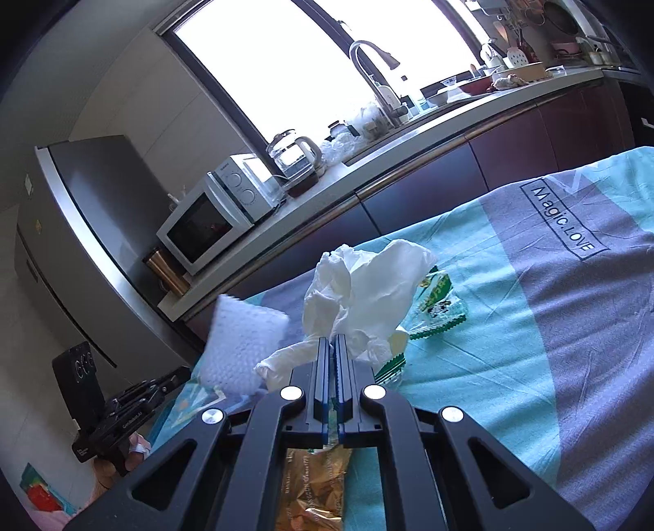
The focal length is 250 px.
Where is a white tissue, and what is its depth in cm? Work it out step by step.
Pixel: (359, 295)
Edge pixels: (306, 294), (388, 344)
Apparent size = sqrt((388 - 306)^2 + (344 - 294)^2) = 96 px
Actual size ≈ 5.7 cm
Depth = focal length * actual size / apparent size = 250 * 5.7 / 96 = 14.8 cm
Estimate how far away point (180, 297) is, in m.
0.81
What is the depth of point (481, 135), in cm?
48.9
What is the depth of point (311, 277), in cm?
43.5
